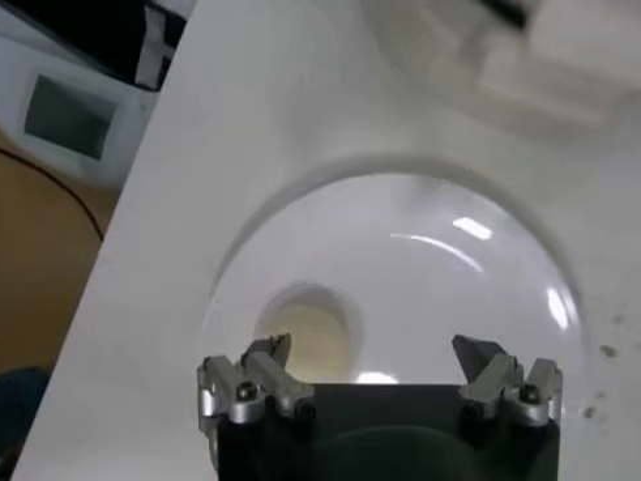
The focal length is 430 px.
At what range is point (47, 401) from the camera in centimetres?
36.4

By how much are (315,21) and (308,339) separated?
0.28 metres

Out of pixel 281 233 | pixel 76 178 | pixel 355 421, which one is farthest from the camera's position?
pixel 76 178

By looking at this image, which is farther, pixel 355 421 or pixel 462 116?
pixel 462 116

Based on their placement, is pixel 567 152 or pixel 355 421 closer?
pixel 355 421

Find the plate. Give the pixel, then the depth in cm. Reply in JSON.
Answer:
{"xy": [454, 263], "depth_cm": 36.1}

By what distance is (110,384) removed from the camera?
364 mm

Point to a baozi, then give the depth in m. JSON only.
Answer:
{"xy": [306, 336], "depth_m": 0.360}

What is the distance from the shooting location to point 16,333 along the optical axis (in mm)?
1121

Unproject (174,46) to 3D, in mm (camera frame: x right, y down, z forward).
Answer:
(-292, -389, 881)

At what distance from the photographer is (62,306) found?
1118 millimetres

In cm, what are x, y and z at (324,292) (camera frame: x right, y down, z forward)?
(0.4, 4.3, 36.2)

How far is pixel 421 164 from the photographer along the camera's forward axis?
1.220ft

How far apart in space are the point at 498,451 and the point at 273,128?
311 millimetres

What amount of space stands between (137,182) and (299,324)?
0.18 meters

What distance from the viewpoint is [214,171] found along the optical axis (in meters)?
0.38

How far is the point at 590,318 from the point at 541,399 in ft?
0.90

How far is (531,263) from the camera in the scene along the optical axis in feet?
1.16

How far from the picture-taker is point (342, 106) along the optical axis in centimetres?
37.6
